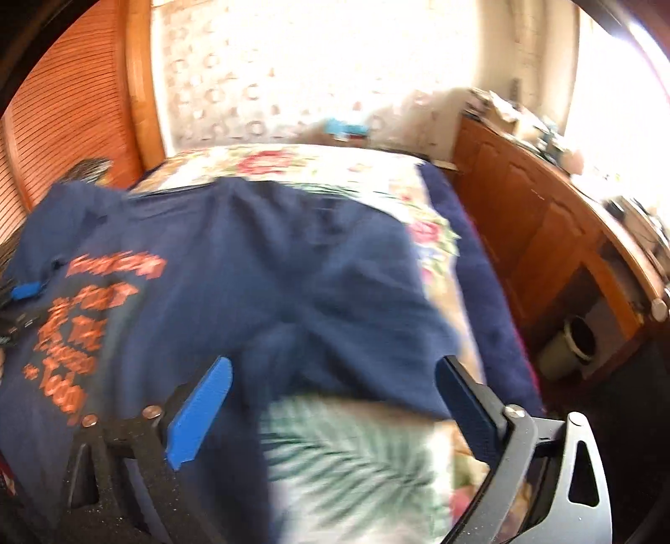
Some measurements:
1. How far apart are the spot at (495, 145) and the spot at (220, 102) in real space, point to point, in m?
2.006
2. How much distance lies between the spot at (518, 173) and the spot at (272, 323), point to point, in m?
1.473
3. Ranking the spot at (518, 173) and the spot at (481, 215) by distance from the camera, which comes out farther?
spot at (481, 215)
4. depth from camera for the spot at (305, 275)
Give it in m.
0.213
